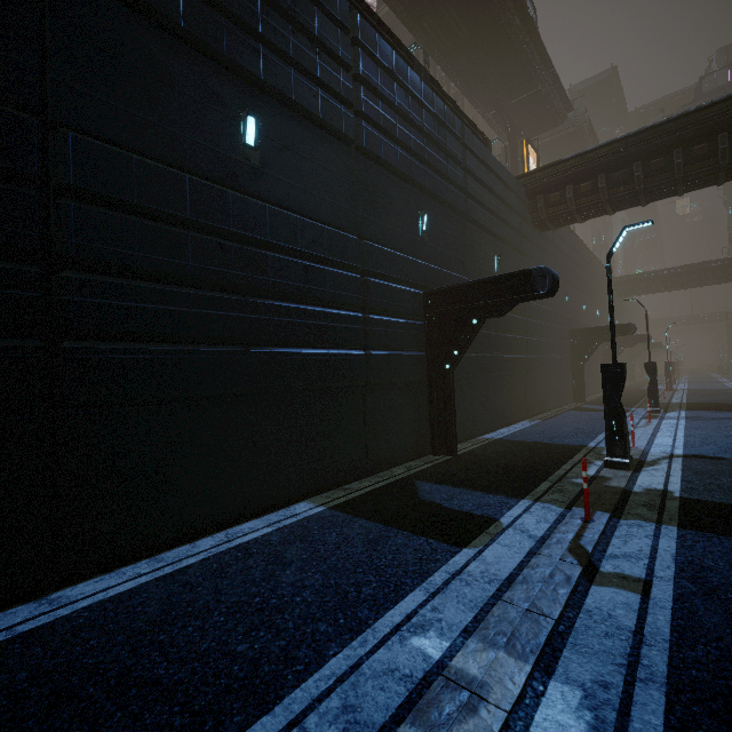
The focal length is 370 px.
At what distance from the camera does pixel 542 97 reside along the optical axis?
92.4 feet

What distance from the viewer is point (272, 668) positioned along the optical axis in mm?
3156

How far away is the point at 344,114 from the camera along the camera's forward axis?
8883mm

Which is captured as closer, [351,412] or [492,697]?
[492,697]

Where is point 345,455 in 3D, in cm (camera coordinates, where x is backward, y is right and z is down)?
(-862, -47, 212)

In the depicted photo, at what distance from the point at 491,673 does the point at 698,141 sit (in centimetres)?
2066

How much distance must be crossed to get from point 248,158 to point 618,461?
33.8 feet

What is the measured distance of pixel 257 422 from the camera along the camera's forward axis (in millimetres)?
6926

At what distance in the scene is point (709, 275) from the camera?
36312mm

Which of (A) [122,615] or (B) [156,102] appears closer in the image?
(A) [122,615]

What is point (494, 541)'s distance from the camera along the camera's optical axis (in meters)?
5.30

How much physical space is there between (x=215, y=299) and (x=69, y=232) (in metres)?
2.04

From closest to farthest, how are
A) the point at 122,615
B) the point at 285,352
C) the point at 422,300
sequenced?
the point at 122,615
the point at 285,352
the point at 422,300

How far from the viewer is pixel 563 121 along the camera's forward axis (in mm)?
31219

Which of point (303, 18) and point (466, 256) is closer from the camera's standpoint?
point (303, 18)

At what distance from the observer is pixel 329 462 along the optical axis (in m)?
8.23

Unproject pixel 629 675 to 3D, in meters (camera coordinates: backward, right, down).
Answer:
(-2.92, 2.10, 2.47)

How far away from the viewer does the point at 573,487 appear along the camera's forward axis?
752cm

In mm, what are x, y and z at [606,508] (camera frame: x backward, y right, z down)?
(-6270, 4124, 2439)

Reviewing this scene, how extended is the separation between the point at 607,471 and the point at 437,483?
3960mm

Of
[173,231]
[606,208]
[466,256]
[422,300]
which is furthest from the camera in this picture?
[606,208]

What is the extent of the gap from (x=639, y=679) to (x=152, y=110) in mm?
9041

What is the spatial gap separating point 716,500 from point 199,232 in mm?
10169
